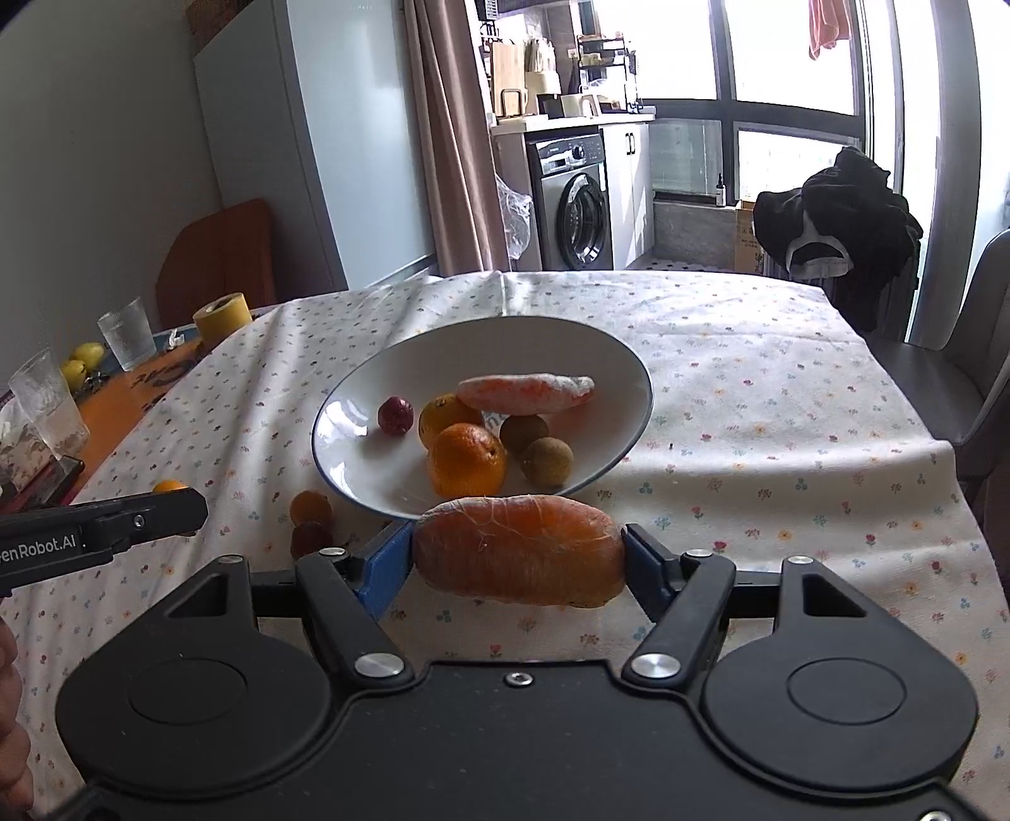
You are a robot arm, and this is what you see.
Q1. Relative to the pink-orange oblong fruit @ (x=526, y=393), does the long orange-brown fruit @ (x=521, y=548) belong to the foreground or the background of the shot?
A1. the foreground

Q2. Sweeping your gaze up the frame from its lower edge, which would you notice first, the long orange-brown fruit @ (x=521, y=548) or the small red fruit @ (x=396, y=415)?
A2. the long orange-brown fruit

